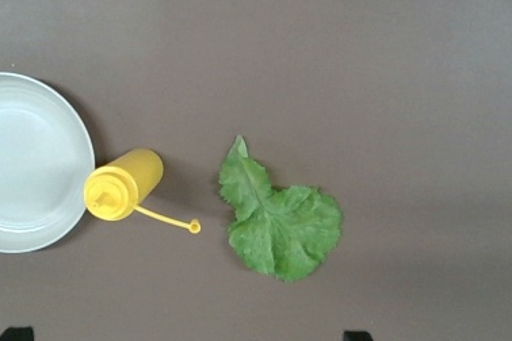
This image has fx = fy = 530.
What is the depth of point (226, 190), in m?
0.571
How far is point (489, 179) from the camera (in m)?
0.570
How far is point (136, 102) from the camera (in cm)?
57.4
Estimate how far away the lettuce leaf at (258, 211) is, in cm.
59.3
